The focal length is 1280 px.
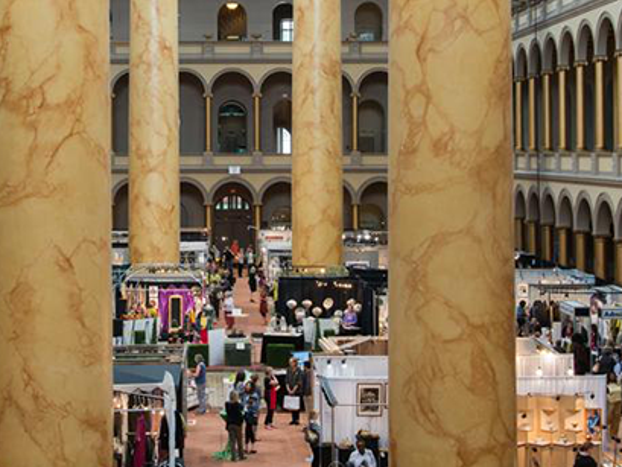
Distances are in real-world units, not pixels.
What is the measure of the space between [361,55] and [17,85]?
4453 centimetres

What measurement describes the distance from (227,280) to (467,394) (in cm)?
2979

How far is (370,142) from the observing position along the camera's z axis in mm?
57084

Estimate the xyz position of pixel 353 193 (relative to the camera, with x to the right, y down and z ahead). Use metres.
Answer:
(1.73, -1.63, 52.69)

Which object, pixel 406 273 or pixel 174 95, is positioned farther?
pixel 174 95

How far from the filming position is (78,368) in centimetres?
980

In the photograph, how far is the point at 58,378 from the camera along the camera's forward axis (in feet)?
32.0

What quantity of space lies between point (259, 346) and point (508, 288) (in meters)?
18.8

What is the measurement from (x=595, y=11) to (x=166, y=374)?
25263 mm

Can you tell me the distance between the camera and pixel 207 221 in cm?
5219

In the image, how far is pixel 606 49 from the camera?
3780 cm

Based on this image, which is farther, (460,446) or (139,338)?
(139,338)

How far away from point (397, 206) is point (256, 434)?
34.8ft

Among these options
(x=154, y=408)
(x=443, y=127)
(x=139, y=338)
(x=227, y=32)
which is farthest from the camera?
(x=227, y=32)

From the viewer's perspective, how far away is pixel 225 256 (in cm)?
4848

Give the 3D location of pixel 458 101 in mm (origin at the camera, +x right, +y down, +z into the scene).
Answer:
(1093, -984, 9556)

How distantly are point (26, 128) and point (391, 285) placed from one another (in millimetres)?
3099

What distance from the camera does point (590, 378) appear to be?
16.6 m

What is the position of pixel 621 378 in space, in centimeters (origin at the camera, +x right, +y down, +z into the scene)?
(485, 225, 2065)

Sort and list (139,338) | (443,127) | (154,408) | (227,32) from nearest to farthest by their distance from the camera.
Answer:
1. (443,127)
2. (154,408)
3. (139,338)
4. (227,32)

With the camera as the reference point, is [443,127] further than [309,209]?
No

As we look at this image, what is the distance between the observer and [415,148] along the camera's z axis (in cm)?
971

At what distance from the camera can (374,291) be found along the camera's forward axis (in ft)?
85.6
